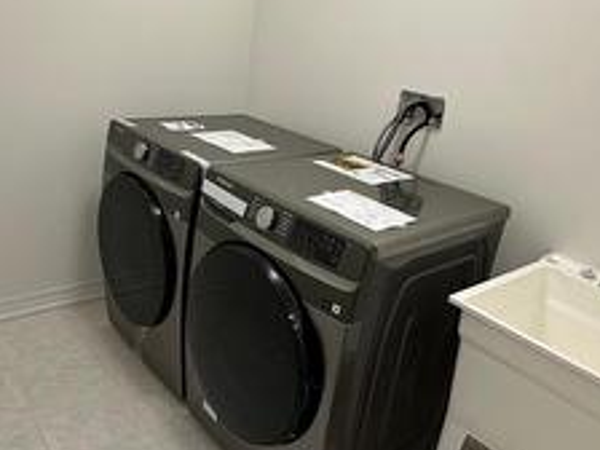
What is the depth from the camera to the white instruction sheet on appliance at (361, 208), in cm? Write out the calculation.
Opposite edges: (306, 198), (416, 219)
True span parallel to the image plane: about 27.2 cm
Apparent span = sqrt((416 - 306)^2 + (219 - 198)^2) = 112 px
Focal length: about 580 px
Depth = focal length * true span / apparent span = 580 * 27.2 / 112 = 140.9 cm
